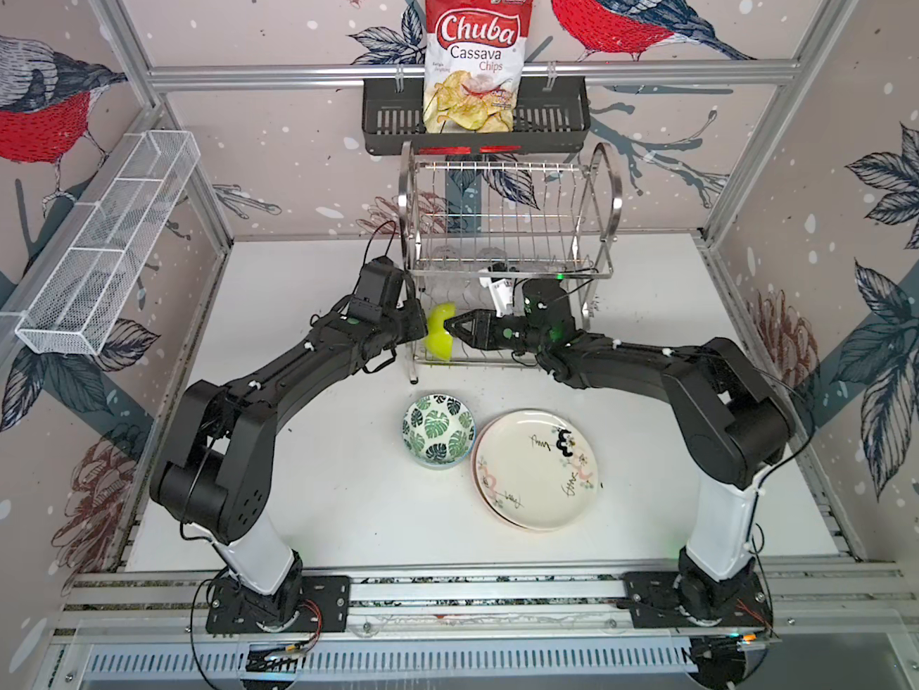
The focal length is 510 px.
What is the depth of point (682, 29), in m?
0.919
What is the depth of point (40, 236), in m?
0.731
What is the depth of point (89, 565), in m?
0.806
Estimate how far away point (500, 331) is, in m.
0.832
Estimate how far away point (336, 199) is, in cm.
120.8
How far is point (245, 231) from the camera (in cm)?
126.4
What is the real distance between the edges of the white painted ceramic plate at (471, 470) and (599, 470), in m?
0.209
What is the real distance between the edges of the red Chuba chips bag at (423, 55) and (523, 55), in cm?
16.9
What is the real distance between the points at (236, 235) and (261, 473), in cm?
90.7
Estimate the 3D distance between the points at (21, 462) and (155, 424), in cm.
30.2
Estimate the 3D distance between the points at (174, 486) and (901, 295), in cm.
97.8
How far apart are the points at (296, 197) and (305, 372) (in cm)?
72.0
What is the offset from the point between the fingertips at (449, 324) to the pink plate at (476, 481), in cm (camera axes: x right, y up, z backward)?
4.2, -24.5, 8.8
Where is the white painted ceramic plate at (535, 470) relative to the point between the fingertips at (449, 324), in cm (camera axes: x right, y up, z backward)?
14.2, -23.6, 6.8
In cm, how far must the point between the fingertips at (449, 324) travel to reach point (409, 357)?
9.5
